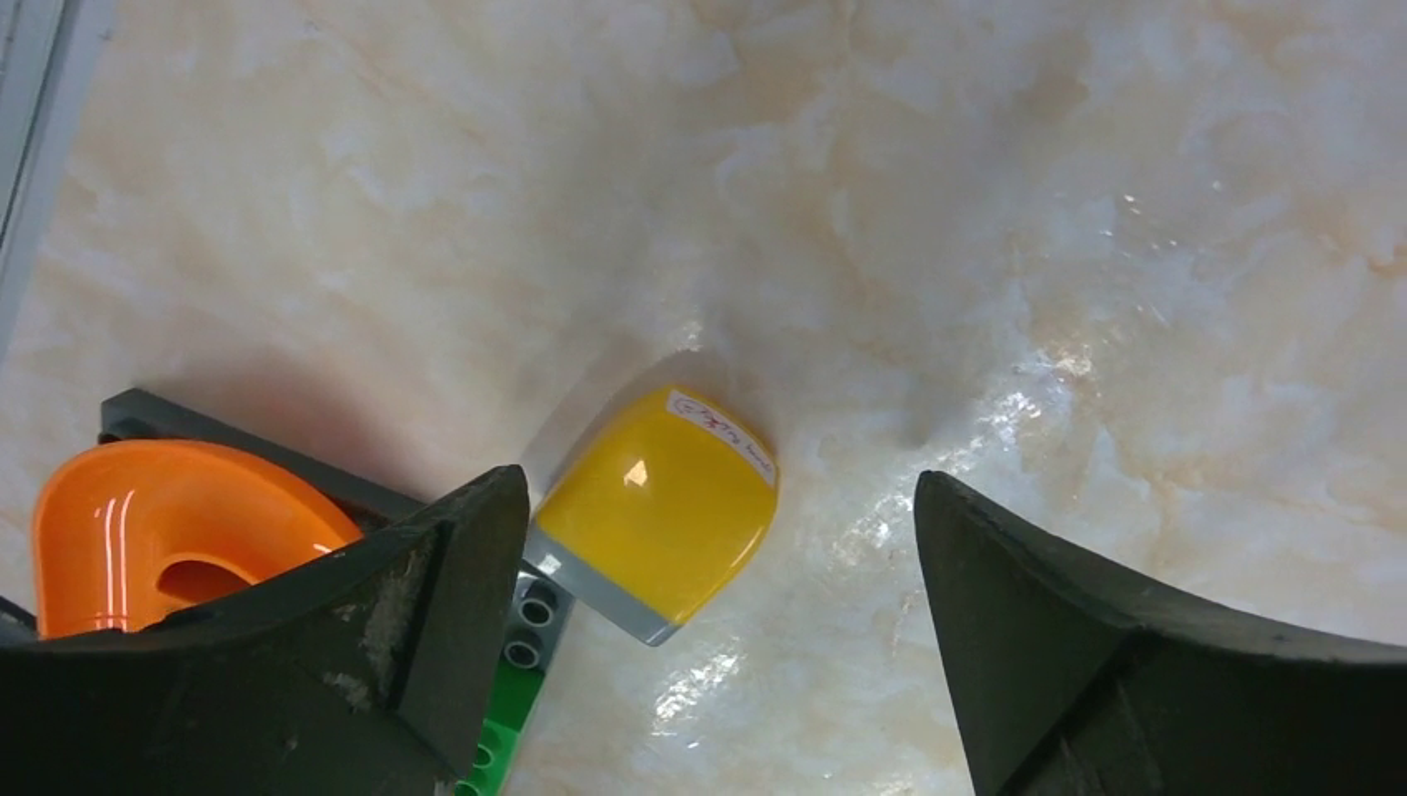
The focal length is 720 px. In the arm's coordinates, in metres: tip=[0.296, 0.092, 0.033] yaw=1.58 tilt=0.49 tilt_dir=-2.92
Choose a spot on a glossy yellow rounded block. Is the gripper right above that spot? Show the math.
Glossy yellow rounded block: at (661, 506)
Where the gripper would land: (715, 490)
Error right in the picture ≈ -0.012 m
Error up in the picture ≈ -0.004 m
Picture right, in the arm's axes = (cos(yaw), sin(yaw)) = (cos(1.58), sin(1.58)) = (-0.009, 1.000)
Picture up, in the arm's axes = (-sin(yaw), cos(yaw)) = (-1.000, -0.009)
Move = error right × picture right + error up × picture up = -0.012 × (-0.009, 1.000) + (-0.004) × (-1.000, -0.009) = (0.004, -0.012) m
Target = tip + move = (0.296, 0.092) + (0.004, -0.012) = (0.300, 0.080) m
Length of the move = √(0.004² + (-0.012)²) = 0.013 m
Lined up (within 0.02 m)? 0.013 < 0.02, so yes
